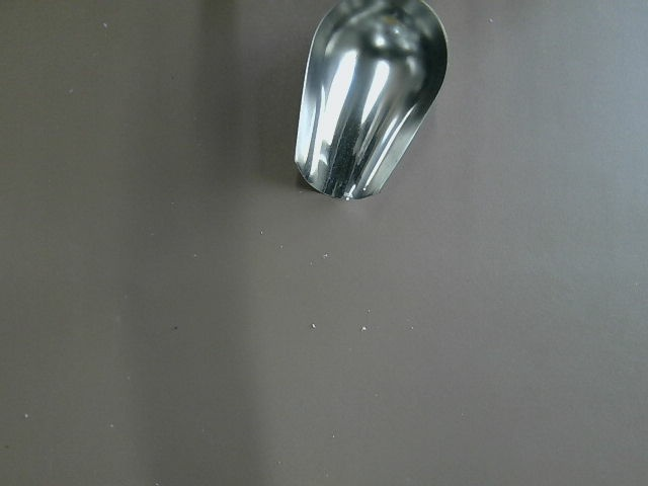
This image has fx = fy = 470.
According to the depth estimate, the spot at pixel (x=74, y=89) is 36.0cm from the camera.
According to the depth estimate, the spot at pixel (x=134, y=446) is 36.0cm from the camera.
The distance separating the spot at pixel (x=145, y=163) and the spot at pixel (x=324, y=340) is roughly 19.5cm.
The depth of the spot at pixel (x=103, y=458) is 35.9cm.
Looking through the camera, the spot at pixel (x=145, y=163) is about 36.1cm away.
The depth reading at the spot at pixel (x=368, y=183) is 34.9cm.
